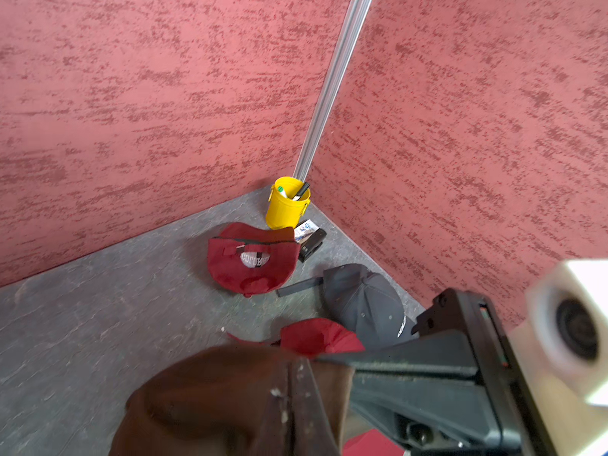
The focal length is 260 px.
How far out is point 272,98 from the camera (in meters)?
0.602

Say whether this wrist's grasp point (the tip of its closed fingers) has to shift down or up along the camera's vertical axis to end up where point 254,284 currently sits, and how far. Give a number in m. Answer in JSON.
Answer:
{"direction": "down", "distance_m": 0.059}

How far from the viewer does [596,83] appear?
17.06 inches

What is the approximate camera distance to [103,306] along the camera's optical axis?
1.463ft

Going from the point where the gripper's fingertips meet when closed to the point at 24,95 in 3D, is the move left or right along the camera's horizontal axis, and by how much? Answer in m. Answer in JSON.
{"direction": "left", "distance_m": 0.340}

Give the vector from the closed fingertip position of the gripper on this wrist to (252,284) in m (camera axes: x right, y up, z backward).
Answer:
(-0.104, -0.059, -0.432)

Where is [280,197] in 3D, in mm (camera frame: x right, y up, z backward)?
(-61, 73, -646)

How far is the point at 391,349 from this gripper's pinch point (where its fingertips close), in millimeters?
65

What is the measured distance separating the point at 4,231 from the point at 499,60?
0.891 meters

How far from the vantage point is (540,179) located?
1.687ft

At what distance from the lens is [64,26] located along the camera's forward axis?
28.7 cm

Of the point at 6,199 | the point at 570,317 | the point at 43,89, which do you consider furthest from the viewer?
the point at 6,199

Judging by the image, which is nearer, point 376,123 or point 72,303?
point 72,303

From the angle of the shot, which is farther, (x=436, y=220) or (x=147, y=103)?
(x=436, y=220)

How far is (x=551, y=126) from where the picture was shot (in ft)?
1.575

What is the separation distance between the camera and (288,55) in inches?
21.98

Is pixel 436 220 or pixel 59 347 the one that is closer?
pixel 59 347

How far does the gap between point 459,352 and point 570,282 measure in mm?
65

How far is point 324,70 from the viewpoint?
26.72 inches

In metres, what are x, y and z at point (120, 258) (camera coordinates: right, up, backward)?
(-0.379, -0.058, -0.512)

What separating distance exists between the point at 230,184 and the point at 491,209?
2.048 feet

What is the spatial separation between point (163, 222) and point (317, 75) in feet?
1.721

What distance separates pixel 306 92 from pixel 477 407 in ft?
2.313

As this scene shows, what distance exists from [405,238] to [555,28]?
46.9 centimetres

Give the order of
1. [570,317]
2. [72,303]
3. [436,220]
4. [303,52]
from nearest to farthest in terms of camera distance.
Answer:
[570,317] < [72,303] < [303,52] < [436,220]

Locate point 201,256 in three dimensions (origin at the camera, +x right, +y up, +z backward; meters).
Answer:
(-0.236, -0.062, -0.581)

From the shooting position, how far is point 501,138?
1.744ft
